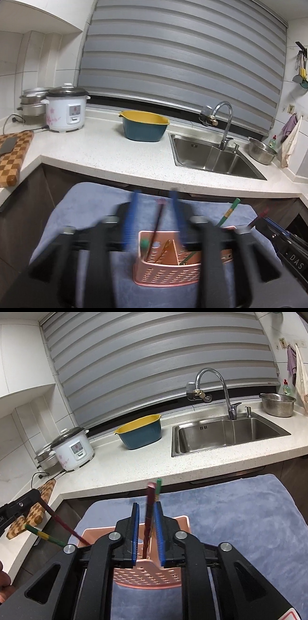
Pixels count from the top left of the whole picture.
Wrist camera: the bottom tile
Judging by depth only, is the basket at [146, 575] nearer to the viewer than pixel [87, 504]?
Yes.

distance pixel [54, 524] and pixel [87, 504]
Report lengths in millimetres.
Roughly 206mm in a straight line.

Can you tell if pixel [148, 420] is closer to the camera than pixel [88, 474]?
No.

